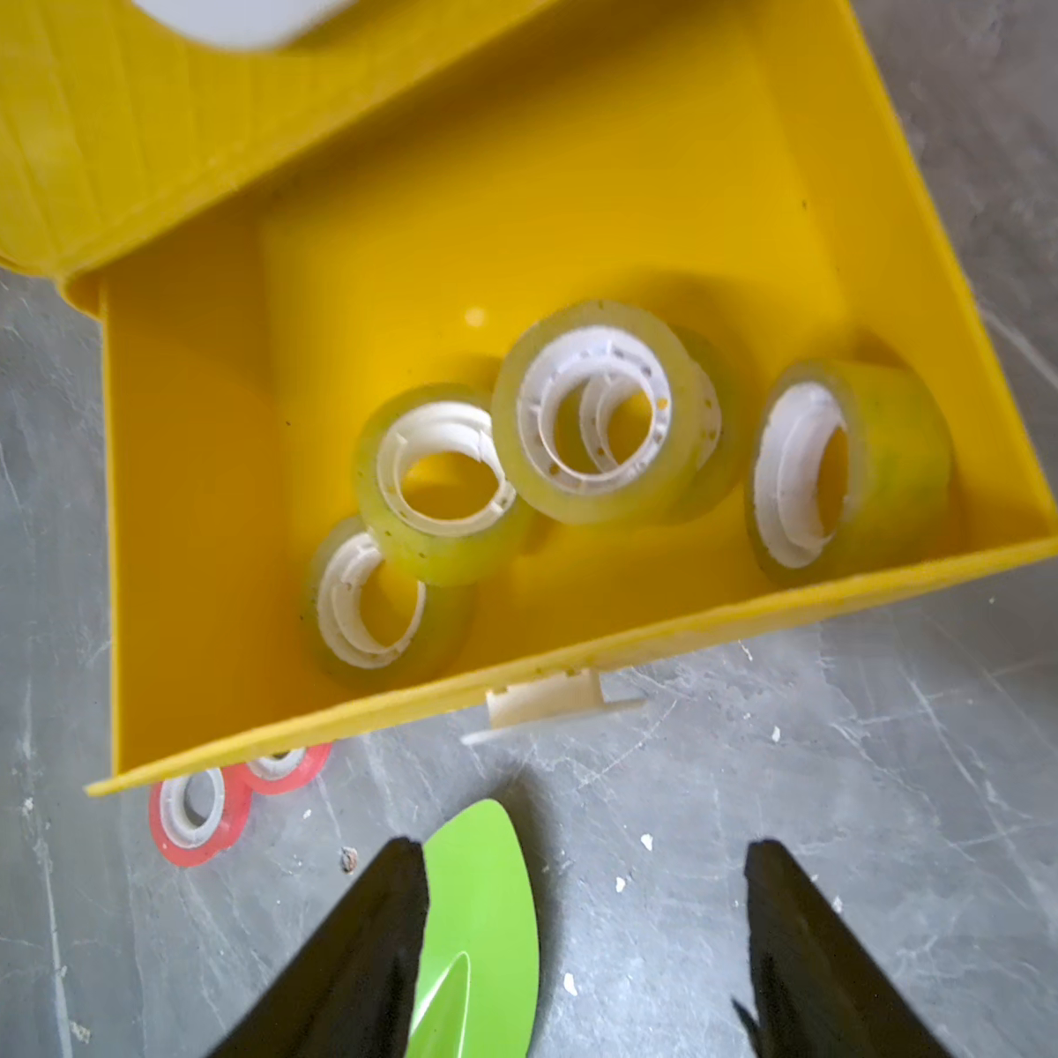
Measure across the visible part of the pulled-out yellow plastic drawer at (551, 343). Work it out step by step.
Actual span ~ 18.9 cm
Edges: (108, 453), (948, 246)
Span in the image = sqrt((948 - 108)**2 + (453 - 246)**2) = 865 px
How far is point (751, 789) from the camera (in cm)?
21.1
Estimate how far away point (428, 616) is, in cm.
16.2
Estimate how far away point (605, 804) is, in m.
0.225
